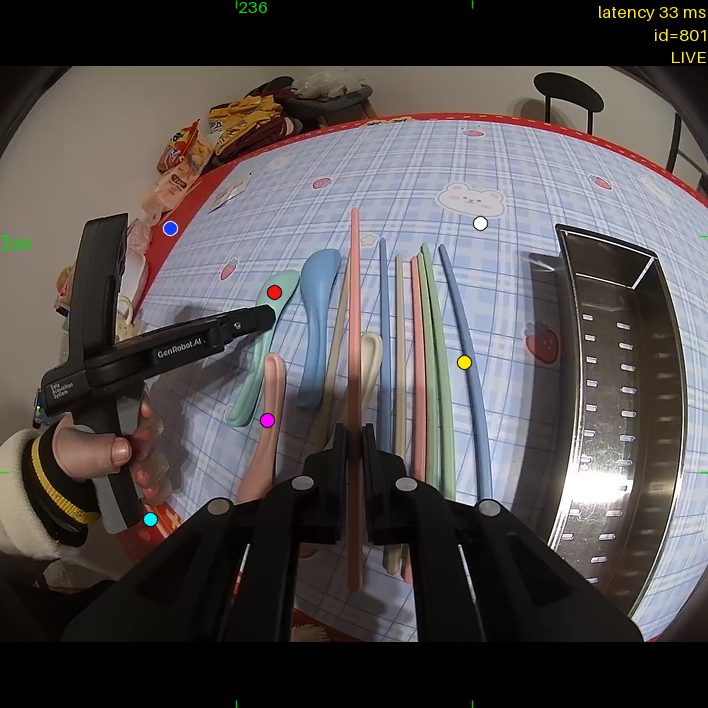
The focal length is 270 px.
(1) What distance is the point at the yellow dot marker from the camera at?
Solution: About 161 mm.
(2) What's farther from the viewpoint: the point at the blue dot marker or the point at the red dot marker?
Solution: The point at the blue dot marker.
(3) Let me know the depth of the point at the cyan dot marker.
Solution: About 210 mm.
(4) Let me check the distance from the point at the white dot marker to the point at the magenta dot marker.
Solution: About 235 mm.
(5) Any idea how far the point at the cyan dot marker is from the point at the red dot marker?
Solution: About 296 mm.
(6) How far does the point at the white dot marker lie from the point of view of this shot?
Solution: About 193 mm.
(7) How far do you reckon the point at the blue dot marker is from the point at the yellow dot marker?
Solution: About 662 mm.
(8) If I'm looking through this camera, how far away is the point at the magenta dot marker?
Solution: About 190 mm.
